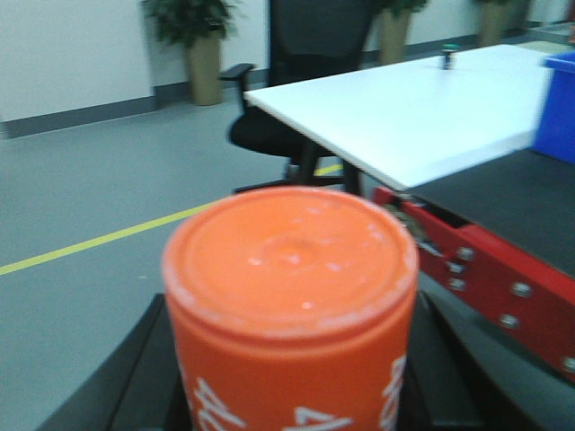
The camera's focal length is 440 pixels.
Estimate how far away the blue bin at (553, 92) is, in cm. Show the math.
Actual size ≈ 18.1 cm
Opposite edges: (553, 55), (553, 157)
Size in the image = 157 − 55 = 102 px
Distance from the camera = focal length × actual size ÷ size in the image = 440 × 18.1 ÷ 102 = 78.1 cm
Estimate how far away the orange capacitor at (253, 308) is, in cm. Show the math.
Actual size ≈ 4.3 cm
Opposite edges: (168, 308), (412, 308)
Size in the image = 412 − 168 = 244 px
Distance from the camera = focal length × actual size ÷ size in the image = 440 × 4.3 ÷ 244 = 7.8 cm
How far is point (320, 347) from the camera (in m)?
0.069
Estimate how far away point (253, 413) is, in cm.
7.4
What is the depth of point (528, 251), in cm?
58.2
